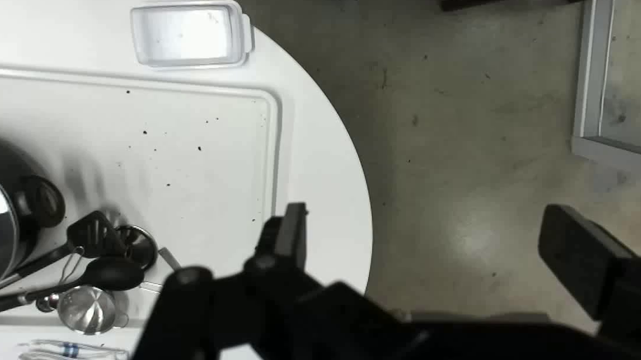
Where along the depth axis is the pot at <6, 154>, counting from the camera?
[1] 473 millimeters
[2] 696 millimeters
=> [2]
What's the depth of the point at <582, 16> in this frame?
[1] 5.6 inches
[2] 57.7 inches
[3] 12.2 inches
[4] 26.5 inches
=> [2]
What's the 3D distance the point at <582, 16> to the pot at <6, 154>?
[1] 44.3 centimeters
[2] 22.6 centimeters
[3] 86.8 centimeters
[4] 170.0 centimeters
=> [4]
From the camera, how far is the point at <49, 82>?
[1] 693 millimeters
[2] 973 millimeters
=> [1]
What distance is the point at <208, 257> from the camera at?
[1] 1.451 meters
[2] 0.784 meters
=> [2]
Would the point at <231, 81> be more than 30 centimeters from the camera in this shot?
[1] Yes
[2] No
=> [1]
